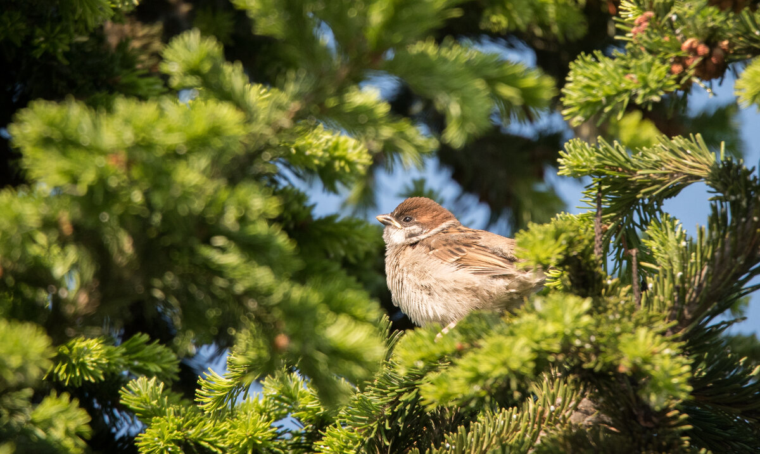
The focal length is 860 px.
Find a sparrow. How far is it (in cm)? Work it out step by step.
Pixel: (449, 265)
Edge pixels: (383, 238), (529, 294)
Apparent size = √((529 − 383)² + (294 − 238)²) = 156 px
Real size ≈ 9.8 cm
Distance from the camera = focal length × real size / apparent size = 860 × 9.8 / 156 = 54.0 cm
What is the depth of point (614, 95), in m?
0.383
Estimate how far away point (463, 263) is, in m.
0.527
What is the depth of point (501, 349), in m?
0.307
